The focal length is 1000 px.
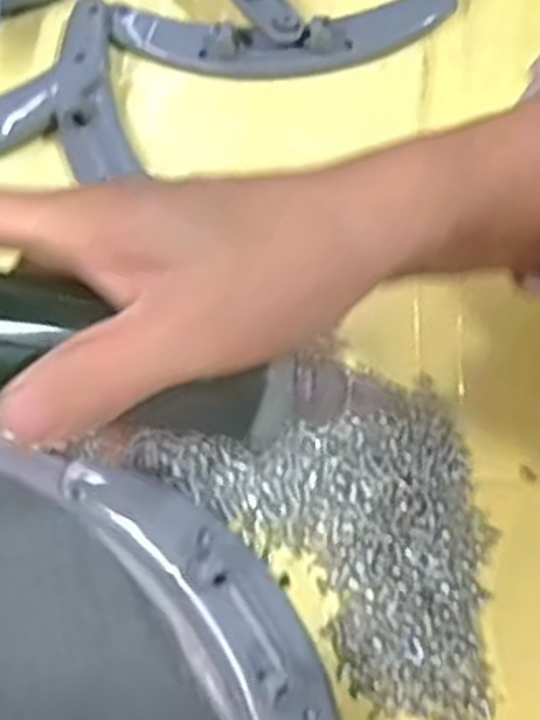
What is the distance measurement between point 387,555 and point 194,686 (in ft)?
0.267

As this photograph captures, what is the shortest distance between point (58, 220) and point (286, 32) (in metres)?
0.229

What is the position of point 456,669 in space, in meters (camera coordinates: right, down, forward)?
(0.067, 0.109, 0.368)

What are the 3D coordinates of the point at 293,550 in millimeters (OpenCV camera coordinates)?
(10, 71, 390)

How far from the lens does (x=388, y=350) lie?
1.353 feet

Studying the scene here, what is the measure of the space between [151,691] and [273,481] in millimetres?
84

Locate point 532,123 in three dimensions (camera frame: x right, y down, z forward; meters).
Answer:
(0.082, -0.074, 0.302)

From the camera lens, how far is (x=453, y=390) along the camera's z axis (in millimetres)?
405

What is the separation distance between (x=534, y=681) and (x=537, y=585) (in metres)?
0.033

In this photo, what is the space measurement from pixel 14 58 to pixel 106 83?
0.068 metres

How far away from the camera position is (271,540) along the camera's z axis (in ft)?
1.289

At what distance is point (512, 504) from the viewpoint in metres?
0.387

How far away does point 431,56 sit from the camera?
470mm

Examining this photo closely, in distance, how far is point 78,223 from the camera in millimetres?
277

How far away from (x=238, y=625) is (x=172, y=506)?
0.052m

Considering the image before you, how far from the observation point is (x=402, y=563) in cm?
38.1

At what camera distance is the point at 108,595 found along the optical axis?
383mm

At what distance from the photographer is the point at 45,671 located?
1.236 ft
